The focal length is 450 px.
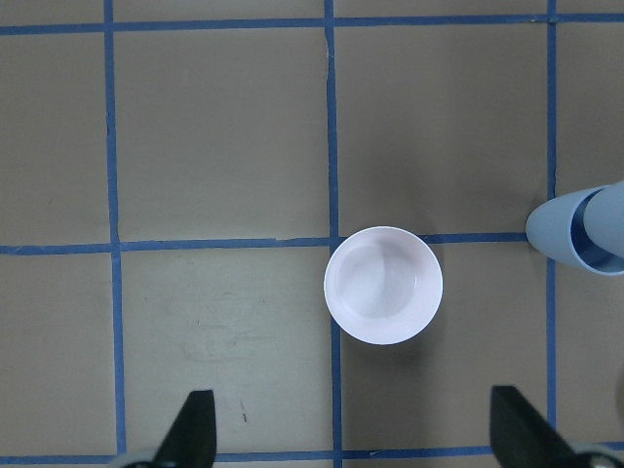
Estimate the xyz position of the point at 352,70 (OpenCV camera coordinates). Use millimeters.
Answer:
(41, -180, 493)

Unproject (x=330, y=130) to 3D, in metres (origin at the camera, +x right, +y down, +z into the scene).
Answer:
(0.017, -0.116, 0.495)

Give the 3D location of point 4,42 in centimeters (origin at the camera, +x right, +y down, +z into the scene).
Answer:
(-33.8, -21.1, 48.9)

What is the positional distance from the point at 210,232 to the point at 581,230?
1.232 ft

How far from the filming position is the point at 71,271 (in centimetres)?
49.6

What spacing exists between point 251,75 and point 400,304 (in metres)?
0.299

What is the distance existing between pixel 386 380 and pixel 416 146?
261 mm

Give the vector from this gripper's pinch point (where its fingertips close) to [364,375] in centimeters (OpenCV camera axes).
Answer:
(4.3, 9.8, 34.1)

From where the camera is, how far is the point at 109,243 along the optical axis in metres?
0.496

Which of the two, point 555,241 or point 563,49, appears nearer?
point 555,241

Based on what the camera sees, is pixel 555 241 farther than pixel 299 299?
No

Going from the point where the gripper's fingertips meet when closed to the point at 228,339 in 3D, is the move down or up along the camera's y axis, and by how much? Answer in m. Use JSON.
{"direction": "down", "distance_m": 0.057}

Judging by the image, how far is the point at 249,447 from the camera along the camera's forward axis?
0.502 meters

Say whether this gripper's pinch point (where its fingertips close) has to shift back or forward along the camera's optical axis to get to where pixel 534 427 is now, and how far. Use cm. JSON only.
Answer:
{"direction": "back", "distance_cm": 4.1}

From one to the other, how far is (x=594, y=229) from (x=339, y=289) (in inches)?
9.74

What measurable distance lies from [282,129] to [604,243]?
1.066ft

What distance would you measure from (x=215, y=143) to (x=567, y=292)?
1.385 ft

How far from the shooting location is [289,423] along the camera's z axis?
502mm

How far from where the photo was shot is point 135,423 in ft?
1.643

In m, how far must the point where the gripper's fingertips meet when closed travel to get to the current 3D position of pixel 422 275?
0.336

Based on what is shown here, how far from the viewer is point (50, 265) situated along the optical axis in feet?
1.627

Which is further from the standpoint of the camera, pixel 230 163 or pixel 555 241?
pixel 230 163

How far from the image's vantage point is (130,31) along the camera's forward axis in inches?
19.29

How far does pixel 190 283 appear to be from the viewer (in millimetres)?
498

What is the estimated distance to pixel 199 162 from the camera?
49.5 centimetres
